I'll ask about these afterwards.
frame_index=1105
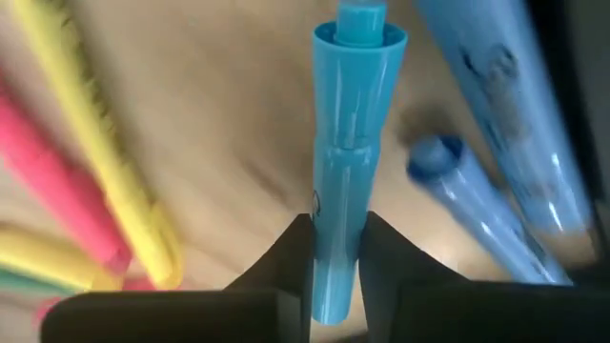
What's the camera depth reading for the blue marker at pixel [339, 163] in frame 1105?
8.0 centimeters

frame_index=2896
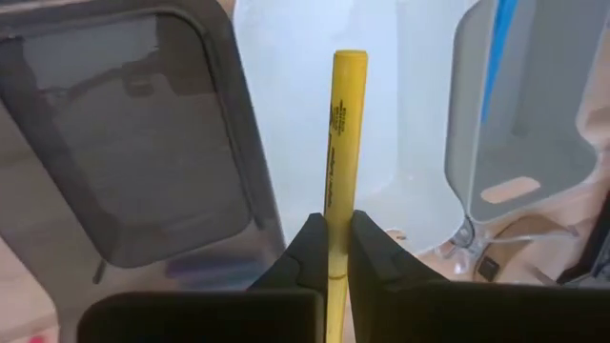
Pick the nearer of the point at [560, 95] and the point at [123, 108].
The point at [123, 108]

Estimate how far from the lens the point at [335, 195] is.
9.7 centimeters

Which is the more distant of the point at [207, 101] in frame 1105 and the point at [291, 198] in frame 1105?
The point at [291, 198] in frame 1105

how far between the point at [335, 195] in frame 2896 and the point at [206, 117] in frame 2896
15.4 centimeters

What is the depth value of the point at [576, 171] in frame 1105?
8.7 centimeters

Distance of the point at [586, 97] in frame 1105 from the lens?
6.9 centimeters

